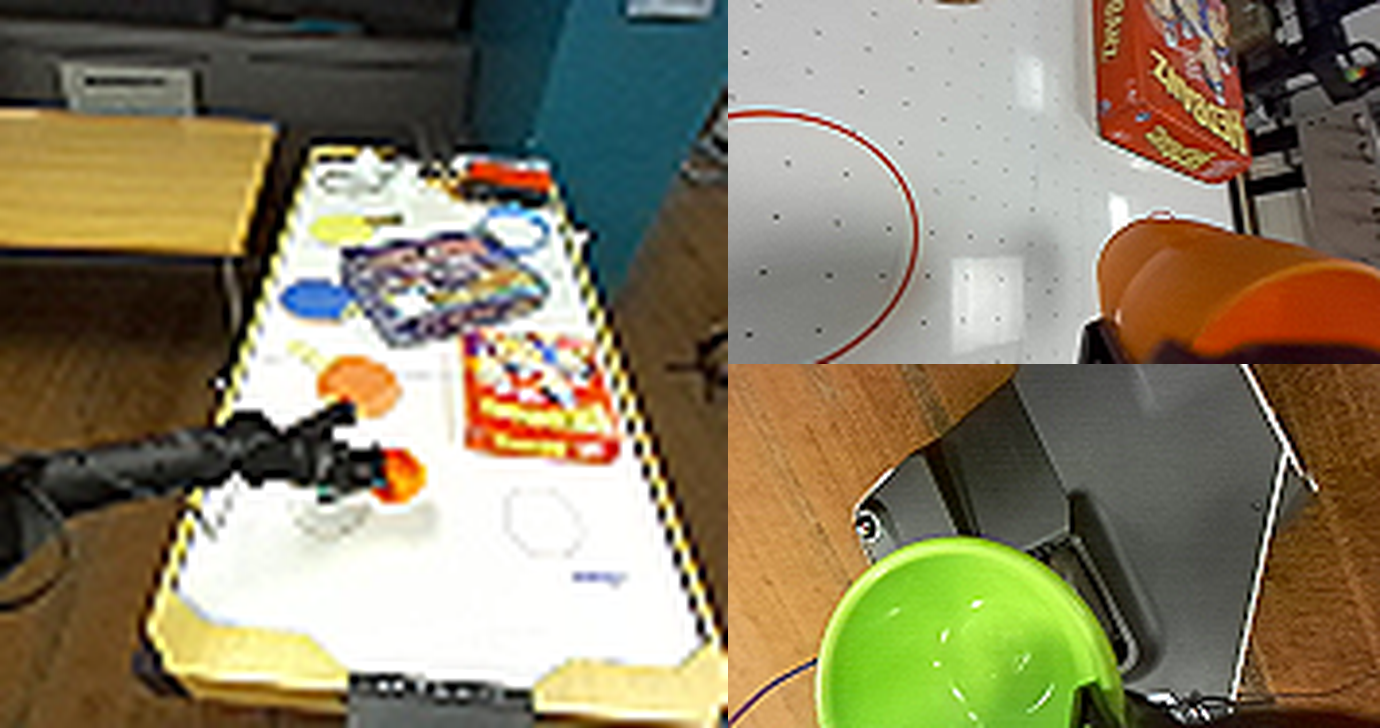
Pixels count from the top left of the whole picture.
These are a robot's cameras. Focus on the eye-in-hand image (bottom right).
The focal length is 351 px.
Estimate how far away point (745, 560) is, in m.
1.351
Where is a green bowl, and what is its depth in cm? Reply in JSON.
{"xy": [962, 640], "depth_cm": 15.8}
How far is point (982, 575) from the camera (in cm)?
14.4
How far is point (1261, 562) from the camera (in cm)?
35.7
